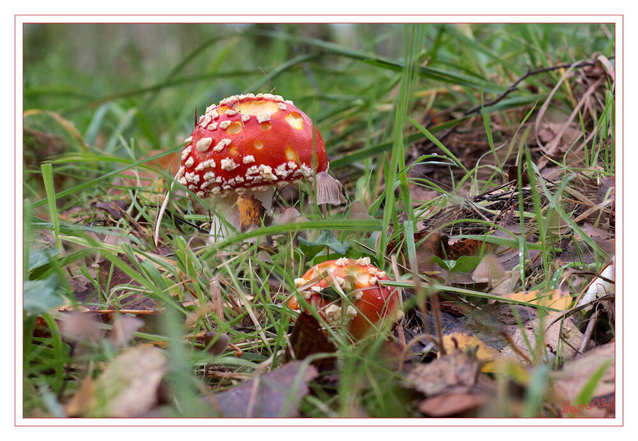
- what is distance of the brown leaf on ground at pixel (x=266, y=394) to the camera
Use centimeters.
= 24.9
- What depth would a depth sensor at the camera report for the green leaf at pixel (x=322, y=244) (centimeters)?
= 36.0
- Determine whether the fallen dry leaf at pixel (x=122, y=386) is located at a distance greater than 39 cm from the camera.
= No.
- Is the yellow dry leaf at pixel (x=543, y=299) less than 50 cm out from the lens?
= Yes.
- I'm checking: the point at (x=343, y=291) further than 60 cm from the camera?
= No.
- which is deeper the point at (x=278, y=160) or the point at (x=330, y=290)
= point at (x=278, y=160)
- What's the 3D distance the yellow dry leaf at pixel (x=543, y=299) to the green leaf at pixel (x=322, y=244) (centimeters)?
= 13.0
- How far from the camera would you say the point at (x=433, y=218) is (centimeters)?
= 38.7
